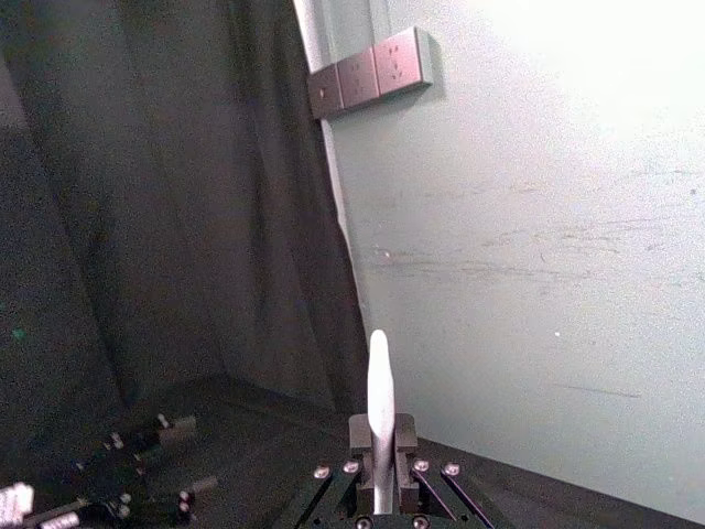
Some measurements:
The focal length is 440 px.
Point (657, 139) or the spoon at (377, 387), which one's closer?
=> the spoon at (377, 387)
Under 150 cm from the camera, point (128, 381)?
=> yes
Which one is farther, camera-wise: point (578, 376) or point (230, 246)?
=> point (230, 246)
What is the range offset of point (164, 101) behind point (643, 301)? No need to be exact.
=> 16 cm
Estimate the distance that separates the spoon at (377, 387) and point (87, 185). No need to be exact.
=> 75 cm
